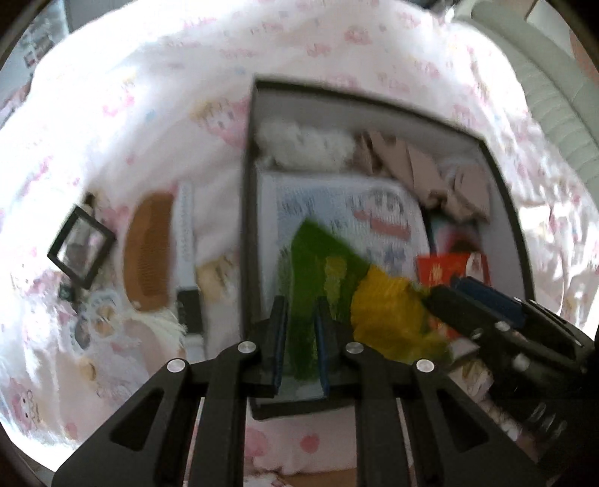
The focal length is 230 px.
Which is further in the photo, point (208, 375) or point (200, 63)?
point (200, 63)

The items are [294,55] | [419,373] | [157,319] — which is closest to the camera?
[419,373]

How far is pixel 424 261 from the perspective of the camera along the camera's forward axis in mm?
203

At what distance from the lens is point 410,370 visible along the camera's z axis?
0.067m

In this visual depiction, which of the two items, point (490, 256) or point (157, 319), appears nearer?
point (157, 319)

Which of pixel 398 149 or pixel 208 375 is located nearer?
pixel 208 375

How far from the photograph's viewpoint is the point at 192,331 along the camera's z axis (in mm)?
174

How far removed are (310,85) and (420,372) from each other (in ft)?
0.688

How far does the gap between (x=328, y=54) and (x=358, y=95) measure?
327mm

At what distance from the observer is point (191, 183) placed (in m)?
0.221

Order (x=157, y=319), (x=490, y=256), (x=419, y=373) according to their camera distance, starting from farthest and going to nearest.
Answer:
(x=490, y=256), (x=157, y=319), (x=419, y=373)

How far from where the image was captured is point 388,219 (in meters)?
0.211

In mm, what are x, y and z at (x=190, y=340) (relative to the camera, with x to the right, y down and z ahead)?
(-94, 83, 171)

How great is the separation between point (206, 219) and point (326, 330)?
0.551ft

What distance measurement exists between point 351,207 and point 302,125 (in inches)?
3.56

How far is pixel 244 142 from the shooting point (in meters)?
0.245

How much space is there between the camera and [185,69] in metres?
0.259

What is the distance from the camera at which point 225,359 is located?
7.2cm

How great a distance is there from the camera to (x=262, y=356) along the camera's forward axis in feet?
0.259

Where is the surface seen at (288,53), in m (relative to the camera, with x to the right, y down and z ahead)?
(-0.021, -0.365, 0.334)

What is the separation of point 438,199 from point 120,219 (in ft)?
1.132

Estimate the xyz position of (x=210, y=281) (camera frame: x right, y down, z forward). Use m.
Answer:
(-0.079, 0.034, 0.194)

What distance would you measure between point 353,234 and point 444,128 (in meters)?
0.176
